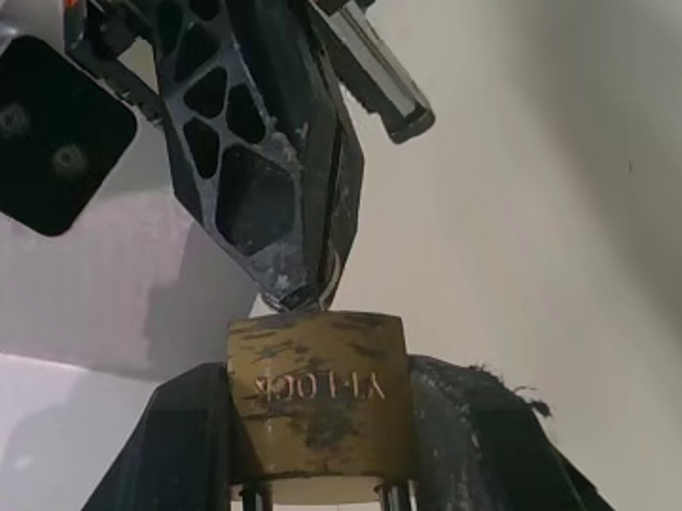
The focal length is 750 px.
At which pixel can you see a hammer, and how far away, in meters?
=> I can't answer that: there isn't a hammer in the photo.
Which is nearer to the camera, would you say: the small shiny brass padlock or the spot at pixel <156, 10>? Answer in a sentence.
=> The small shiny brass padlock is closer.
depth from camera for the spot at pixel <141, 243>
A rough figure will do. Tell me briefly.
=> Around 0.73 m.
